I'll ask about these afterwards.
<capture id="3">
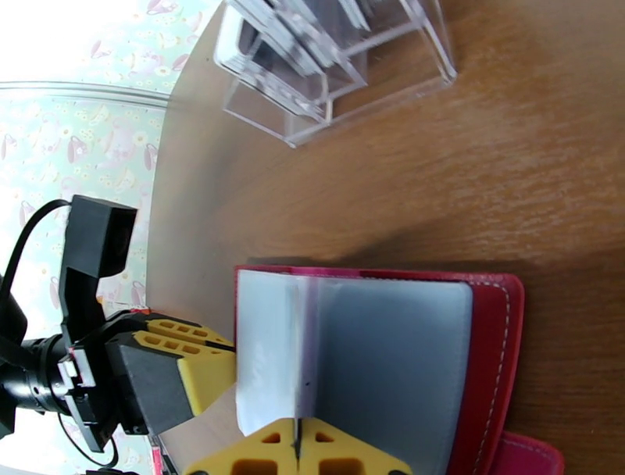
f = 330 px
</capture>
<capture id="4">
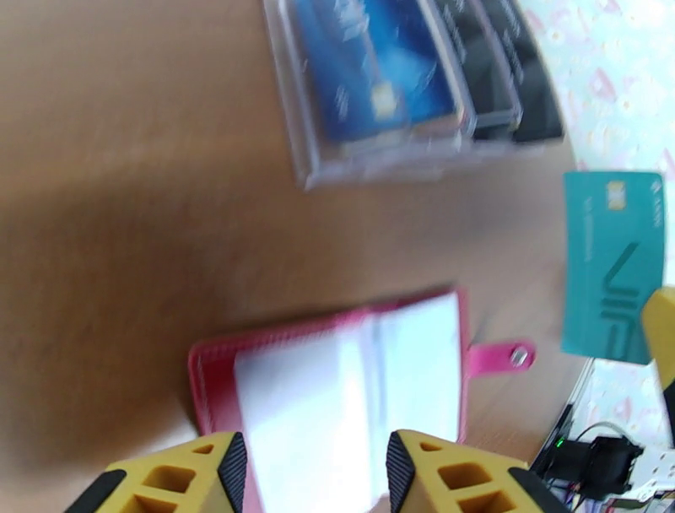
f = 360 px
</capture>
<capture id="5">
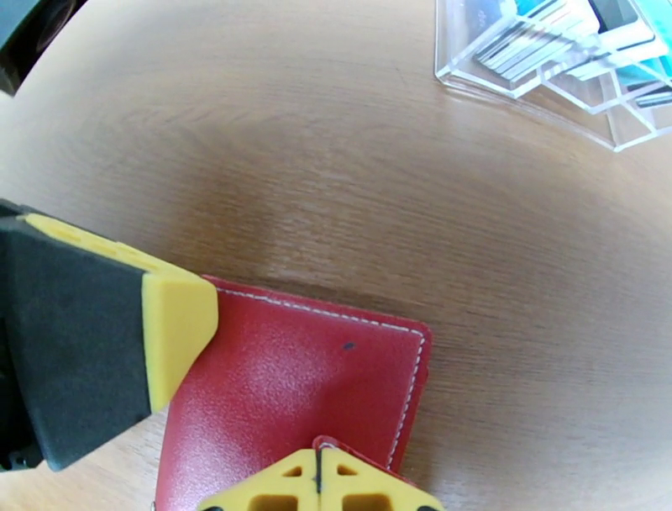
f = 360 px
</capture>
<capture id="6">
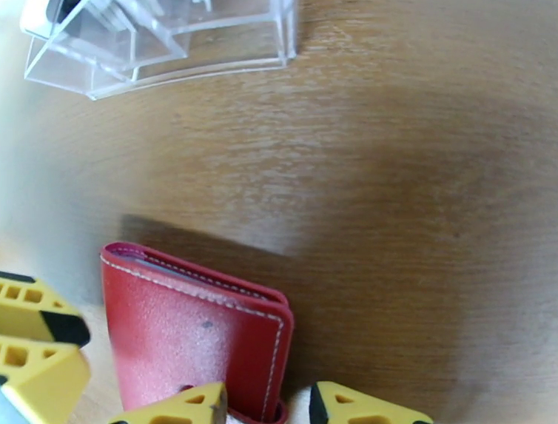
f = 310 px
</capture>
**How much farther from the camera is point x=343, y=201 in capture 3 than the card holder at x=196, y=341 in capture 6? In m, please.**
0.041 meters

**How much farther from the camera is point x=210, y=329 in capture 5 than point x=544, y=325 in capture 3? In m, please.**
0.034 meters

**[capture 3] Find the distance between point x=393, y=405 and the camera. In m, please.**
0.088 meters

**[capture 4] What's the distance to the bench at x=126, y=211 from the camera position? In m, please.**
0.099 meters

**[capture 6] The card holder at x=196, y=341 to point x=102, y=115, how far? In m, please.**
0.102 meters

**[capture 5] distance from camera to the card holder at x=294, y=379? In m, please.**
0.106 meters

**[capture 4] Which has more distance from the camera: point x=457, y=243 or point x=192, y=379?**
point x=457, y=243

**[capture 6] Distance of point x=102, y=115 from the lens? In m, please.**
0.116 meters

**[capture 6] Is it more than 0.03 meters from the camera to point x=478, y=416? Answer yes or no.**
yes

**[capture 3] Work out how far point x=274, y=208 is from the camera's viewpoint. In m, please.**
0.176 meters

